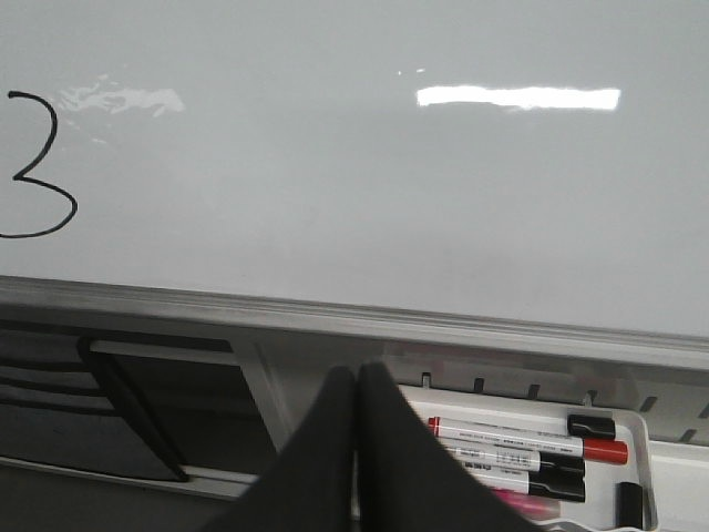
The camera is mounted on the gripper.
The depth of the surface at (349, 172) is 0.295 metres.
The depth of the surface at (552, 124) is 0.269 metres.
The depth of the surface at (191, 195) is 0.317 metres.
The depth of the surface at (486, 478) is 0.389 metres.
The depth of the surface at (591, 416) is 0.411 metres.
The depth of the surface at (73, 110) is 0.318 metres.
